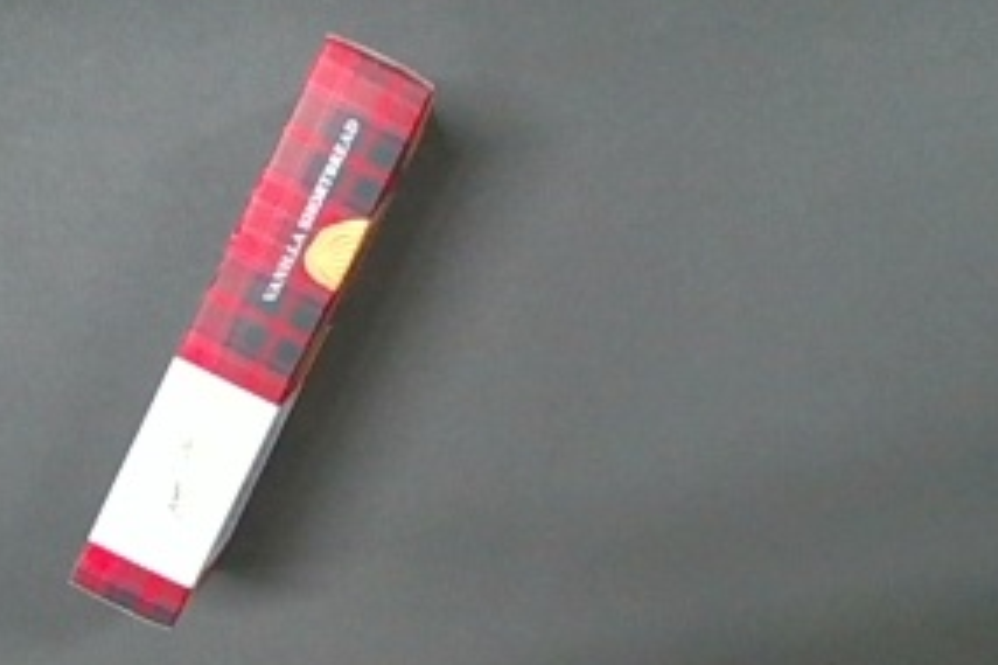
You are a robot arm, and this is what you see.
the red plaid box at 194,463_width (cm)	4.2
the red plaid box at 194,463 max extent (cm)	21.4
